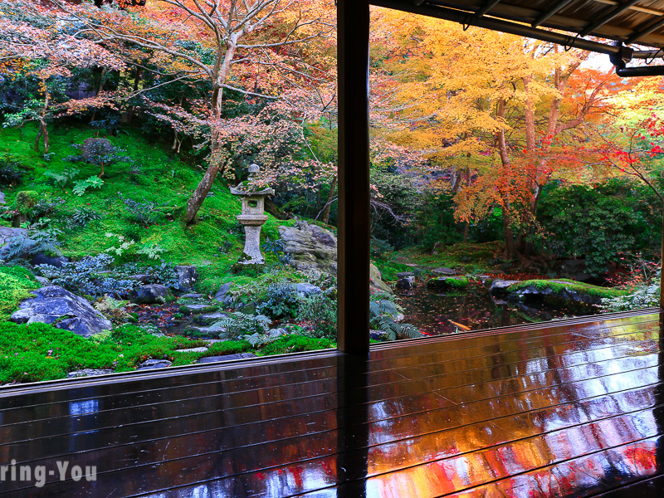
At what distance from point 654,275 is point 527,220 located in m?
1.90

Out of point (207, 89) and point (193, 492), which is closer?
point (193, 492)

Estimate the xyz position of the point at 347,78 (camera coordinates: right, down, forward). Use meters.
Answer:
(0.08, -0.91, 2.29)

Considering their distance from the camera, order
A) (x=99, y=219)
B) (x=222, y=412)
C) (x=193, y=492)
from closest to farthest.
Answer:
(x=193, y=492) → (x=222, y=412) → (x=99, y=219)

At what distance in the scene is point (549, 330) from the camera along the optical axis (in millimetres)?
2907

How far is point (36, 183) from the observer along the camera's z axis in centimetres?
482

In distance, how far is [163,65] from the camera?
5.39 meters

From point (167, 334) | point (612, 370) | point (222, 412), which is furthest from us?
point (167, 334)

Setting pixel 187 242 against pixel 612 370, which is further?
pixel 187 242

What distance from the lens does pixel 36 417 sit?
1562 millimetres

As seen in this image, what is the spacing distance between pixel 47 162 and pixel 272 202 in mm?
2760

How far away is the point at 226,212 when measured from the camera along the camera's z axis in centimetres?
572

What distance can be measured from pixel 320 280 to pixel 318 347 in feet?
5.57

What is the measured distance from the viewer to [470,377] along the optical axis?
2.03 metres

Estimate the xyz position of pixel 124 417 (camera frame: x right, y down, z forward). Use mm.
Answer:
(-769, 625, 1567)

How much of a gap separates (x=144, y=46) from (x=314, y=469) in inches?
217

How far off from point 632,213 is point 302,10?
5717 millimetres

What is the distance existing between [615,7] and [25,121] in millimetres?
5960

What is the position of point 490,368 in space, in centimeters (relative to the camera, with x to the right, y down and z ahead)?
(79, 59, 217)

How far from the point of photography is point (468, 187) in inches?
284

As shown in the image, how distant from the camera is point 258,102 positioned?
5.65 m

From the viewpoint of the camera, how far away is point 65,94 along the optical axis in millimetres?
5198

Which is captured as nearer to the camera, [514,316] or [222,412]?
[222,412]
